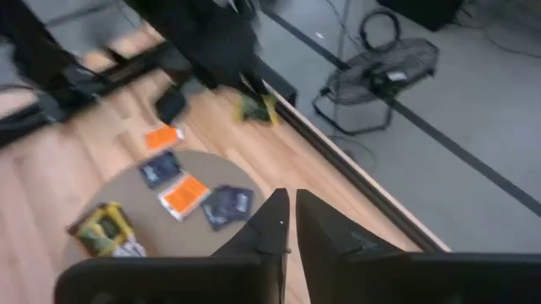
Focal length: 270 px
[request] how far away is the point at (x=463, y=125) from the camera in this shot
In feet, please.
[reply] 5.3
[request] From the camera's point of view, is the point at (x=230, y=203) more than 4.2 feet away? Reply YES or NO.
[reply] NO
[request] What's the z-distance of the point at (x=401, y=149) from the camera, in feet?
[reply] 5.0
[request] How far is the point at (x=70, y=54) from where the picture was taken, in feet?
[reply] 2.0
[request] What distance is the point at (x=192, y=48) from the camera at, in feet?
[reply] 0.8
